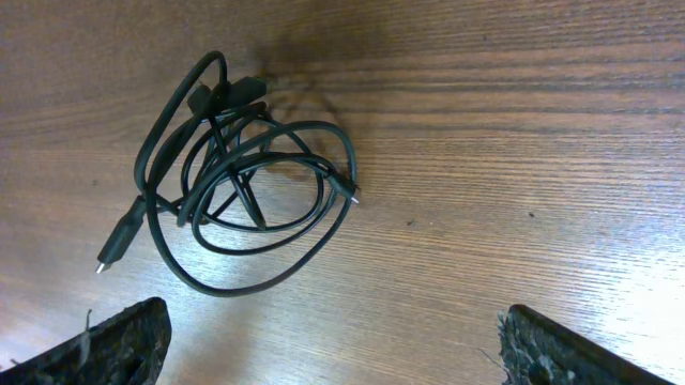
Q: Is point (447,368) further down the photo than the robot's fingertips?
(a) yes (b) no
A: a
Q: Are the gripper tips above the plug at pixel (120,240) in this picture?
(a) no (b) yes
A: a
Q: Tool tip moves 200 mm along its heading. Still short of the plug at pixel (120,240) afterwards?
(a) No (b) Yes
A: a
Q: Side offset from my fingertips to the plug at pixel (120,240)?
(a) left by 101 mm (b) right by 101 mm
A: a
